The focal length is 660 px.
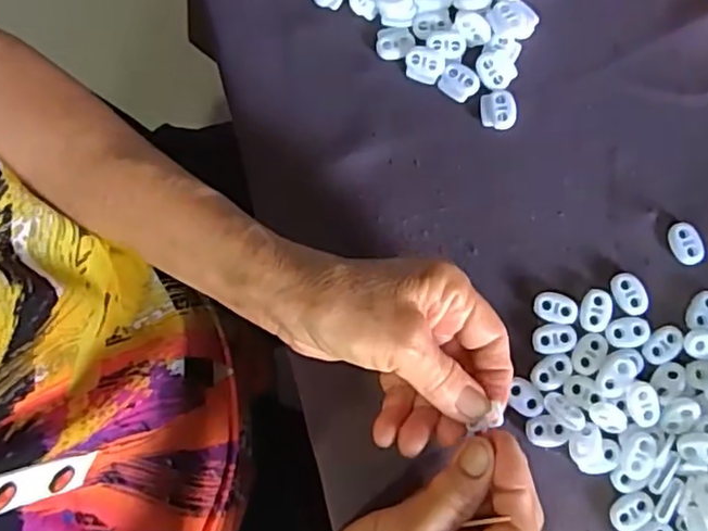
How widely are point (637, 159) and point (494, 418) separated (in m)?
0.163

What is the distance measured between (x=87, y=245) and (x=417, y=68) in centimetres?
19.5

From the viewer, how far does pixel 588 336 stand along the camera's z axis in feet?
1.099

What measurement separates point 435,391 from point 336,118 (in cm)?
16.3

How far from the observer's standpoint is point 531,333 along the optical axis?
1.117ft

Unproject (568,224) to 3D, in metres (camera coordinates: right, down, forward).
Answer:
(0.117, -0.023, 0.346)

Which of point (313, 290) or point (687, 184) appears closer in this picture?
point (313, 290)

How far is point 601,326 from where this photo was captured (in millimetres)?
334

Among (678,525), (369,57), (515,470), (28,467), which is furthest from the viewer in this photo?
(369,57)

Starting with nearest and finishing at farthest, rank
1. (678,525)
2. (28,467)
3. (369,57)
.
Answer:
(28,467)
(678,525)
(369,57)

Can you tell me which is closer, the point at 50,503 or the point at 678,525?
the point at 50,503

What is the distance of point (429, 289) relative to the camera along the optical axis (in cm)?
29.0

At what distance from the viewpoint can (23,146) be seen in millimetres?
307

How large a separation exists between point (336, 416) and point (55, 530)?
0.428 ft

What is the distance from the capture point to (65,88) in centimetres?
32.2

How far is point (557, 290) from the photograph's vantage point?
342 mm

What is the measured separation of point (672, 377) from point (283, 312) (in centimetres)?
19.9

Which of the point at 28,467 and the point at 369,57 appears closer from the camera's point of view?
the point at 28,467

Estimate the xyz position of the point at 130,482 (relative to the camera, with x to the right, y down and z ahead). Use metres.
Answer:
(-0.101, 0.098, 0.321)

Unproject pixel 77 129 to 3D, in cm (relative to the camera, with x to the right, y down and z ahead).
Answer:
(-12.4, -6.3, 30.8)

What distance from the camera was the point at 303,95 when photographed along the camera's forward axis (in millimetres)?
371

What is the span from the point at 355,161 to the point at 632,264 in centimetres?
15.8

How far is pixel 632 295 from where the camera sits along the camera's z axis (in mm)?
334
